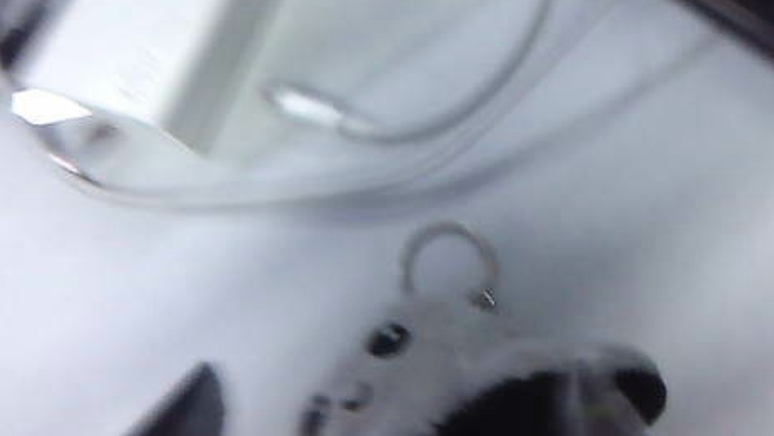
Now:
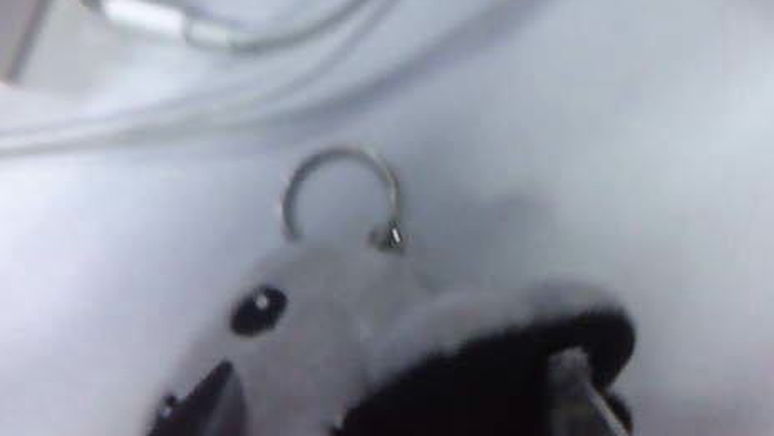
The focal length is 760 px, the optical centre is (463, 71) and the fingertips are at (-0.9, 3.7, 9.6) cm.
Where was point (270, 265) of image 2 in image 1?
[393, 311]
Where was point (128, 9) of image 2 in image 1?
[299, 105]
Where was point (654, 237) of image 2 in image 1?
[687, 310]
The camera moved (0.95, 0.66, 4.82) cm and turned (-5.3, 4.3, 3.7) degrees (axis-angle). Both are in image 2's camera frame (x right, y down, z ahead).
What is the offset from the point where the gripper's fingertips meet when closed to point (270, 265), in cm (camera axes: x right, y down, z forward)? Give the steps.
Match in image 1: (393, 311)
Lens distortion: small
Without the rotation = (393, 311) rotated by (5.3, -4.3, -3.7) degrees = (351, 243)
Shift in x = 351 - 270 = 81 px
Pixels from centre = 351 - 463 = -112 px
Depth = (focal length · move right - pixels from centre · move ahead) / shift = (760 · 0.95 - (-112) · 4.82) / 81 = (722 - (-539.84)) / 81 = 1261.84 / 81 = 15.6 cm
Right of the camera = (x - centre x) · depth / focal length = (270 - 463) · 15.6 / 760 = -4.0 cm
Down from the camera = (y - centre y) · depth / focal length = (265 - 71) · 15.6 / 760 = 4.0 cm
Offset = (right, down, depth) - fingertips = (-4.0, 4.0, 15.6) - (-0.9, 3.7, 9.6) = (-3.1, 0.3, 6.0) cm
Would closing now pinch that exact spot? no
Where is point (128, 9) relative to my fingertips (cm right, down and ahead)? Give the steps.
Match in image 1: (299, 105)
Lens distortion: small
Without the rotation = (299, 105) rotated by (5.3, -4.3, -3.7) degrees = (239, 47)
Shift in x = 239 - 128 = 111 px
Pixels from centre = 239 - 463 = -224 px
Depth = (focal length · move right - pixels from centre · move ahead) / shift = (760 · 0.95 - (-224) · 4.82) / 111 = (722 - (-1079.68)) / 111 = 1801.68 / 111 = 16.2 cm
Right of the camera = (x - centre x) · depth / focal length = (128 - 463) · 16.2 / 760 = -7.1 cm
Down from the camera = (y - centre y) · depth / focal length = (9 - 71) · 16.2 / 760 = -1.3 cm
Offset = (right, down, depth) - fingertips = (-7.1, -1.3, 16.2) - (-0.9, 3.7, 9.6) = (-6.2, -5.0, 6.6) cm
Would closing now pinch that exact spot? no
